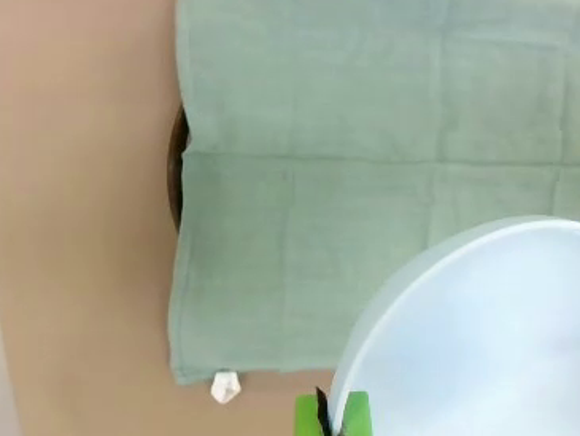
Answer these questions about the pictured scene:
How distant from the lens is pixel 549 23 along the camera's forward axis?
1.348ft

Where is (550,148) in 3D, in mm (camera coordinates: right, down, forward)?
(212, -57, 436)

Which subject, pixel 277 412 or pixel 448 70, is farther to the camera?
pixel 277 412

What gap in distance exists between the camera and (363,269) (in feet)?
1.449

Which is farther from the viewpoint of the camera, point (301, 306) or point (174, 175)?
point (301, 306)

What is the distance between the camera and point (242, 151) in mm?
418

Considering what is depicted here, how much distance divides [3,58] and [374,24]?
0.288m

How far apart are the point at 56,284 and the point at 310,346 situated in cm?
20.8

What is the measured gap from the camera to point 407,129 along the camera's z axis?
42.7 cm

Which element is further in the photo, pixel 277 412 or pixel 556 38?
pixel 277 412

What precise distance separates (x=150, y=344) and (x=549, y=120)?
37.0 centimetres

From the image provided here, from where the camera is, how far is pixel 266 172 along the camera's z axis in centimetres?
42.2

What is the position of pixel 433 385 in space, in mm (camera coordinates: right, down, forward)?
(43, 51, 167)

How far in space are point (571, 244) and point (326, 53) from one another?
0.295m

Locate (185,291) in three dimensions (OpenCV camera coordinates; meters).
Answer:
(-0.078, 0.055, 0.423)

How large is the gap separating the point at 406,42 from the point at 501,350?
0.302m

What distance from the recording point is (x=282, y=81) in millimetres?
412

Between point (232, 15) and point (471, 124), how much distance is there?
0.651ft

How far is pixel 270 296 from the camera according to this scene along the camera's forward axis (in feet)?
1.431

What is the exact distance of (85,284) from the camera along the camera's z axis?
0.436m

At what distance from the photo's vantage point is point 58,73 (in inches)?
16.14
